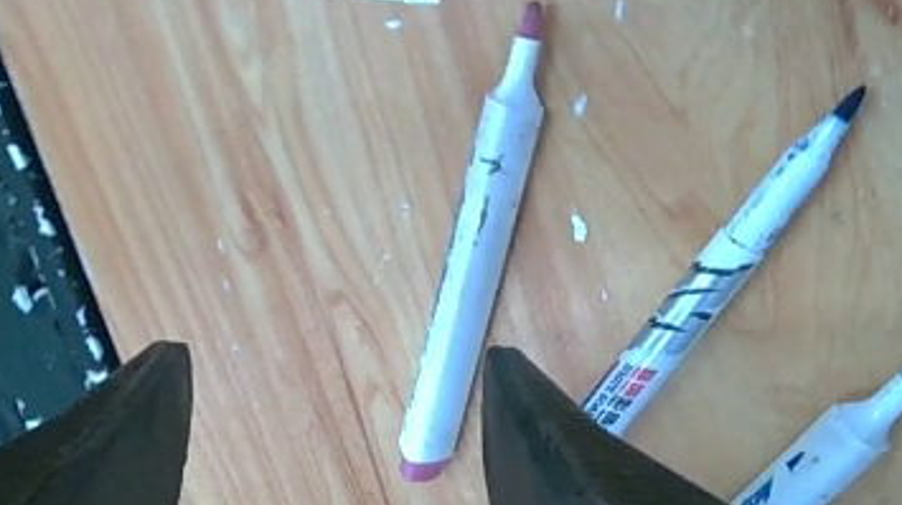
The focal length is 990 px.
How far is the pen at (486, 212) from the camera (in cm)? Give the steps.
Actual size ≈ 11.1 cm
Endpoints: (417, 480), (540, 6)
Apparent size = √((540 - 417)² + (480 - 6)²) = 490 px
Distance from the camera = focal length · actual size / apparent size = 990 · 11.1 / 490 = 22.4 cm
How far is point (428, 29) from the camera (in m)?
0.22
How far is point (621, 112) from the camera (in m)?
0.20
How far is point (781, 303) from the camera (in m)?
0.20
